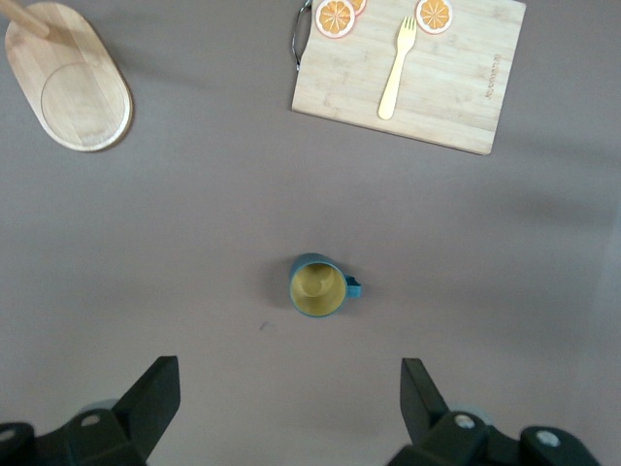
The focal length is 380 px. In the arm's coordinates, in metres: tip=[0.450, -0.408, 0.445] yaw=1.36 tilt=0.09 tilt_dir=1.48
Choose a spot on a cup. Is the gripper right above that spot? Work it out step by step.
Cup: pixel (320, 288)
Where the gripper would land: (284, 254)
Error right in the picture ≈ 0.055 m
Error up in the picture ≈ -0.050 m
Picture right, in the arm's axes = (cos(yaw), sin(yaw)) = (cos(1.36), sin(1.36)) = (0.209, 0.978)
Picture up, in the arm's axes = (-sin(yaw), cos(yaw)) = (-0.978, 0.209)
Move = error right × picture right + error up × picture up = 0.055 × (0.209, 0.978) + (-0.050) × (-0.978, 0.209) = (0.060, 0.043) m
Goal = tip + move = (0.450, -0.408) + (0.060, 0.043) = (0.510, -0.365) m
Distance to move = √(0.060² + 0.043²) = 0.074 m
Lined up (within 0.02 m)? 0.074 ≥ 0.02, so no
